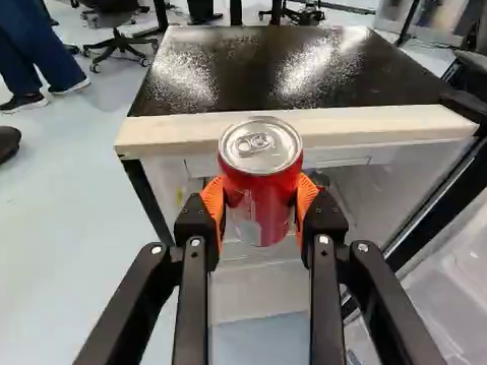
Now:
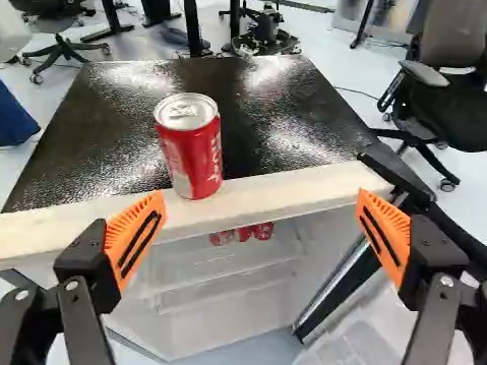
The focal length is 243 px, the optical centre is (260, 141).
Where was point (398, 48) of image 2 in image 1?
[443, 49]
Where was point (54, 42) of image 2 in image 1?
[111, 36]
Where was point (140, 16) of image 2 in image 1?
[185, 16]
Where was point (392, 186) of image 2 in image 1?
[477, 125]
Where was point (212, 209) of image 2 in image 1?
[306, 128]
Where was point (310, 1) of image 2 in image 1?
[350, 3]
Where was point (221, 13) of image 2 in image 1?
[261, 13]
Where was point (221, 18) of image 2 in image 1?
[260, 18]
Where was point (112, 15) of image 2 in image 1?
[162, 13]
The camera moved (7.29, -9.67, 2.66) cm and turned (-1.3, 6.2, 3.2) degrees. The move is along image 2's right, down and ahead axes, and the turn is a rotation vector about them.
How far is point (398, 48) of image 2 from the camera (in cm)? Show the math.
Same point in image 1: (443, 49)
Lens distortion: small
With the camera's turn undone = (443, 49) rotated by (1.3, -6.2, -3.2) degrees = (401, 41)
Parallax in y = 41 − 48 = -7 px, too small to triangulate
Depth ≈ 296.6 cm
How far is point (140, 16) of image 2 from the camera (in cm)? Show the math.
Same point in image 1: (185, 16)
Lens distortion: small
With the camera's turn undone = (185, 16) rotated by (1.3, -6.2, -3.2) degrees = (146, 9)
Parallax in y = 9 − 16 = -7 px, too small to triangulate
Depth ≈ 310.9 cm
